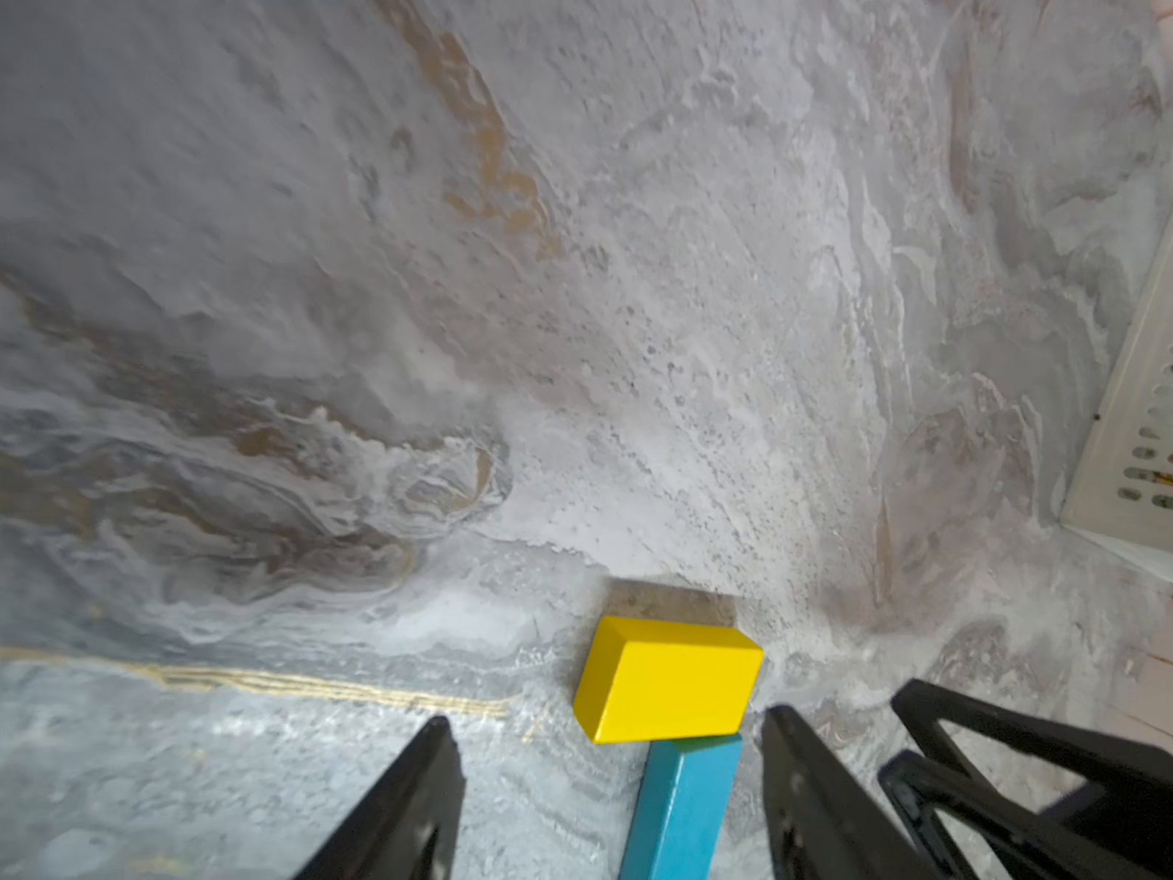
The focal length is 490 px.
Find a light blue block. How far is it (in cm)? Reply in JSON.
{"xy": [690, 771], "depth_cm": 16.2}
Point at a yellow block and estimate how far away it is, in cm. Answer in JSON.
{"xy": [670, 676], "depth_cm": 14.7}
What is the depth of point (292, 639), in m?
0.108
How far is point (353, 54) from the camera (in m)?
0.092
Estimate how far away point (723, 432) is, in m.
0.157
